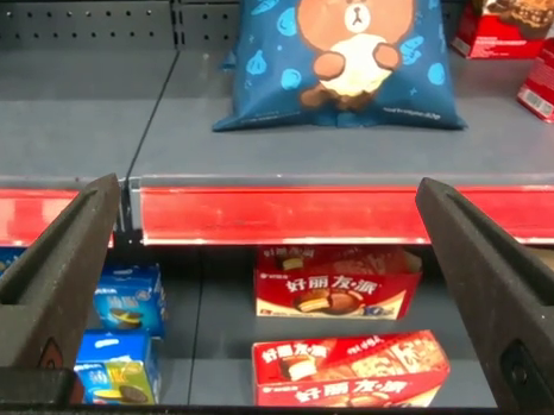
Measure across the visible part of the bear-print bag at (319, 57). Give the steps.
Real size ≈ 16.9 cm
Endpoints: (236, 58), (447, 57)
Apparent size = sqrt((447 - 236)^2 + (58 - 57)^2) = 211 px
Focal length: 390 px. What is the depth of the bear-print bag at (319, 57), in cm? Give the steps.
Depth = focal length * real size / apparent size = 390 * 16.9 / 211 = 31.2 cm
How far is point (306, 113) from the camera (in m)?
0.34
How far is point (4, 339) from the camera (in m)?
0.07
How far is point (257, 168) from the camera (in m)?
0.29
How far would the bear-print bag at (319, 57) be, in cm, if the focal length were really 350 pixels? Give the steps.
Depth = focal length * real size / apparent size = 350 * 16.9 / 211 = 28.0 cm
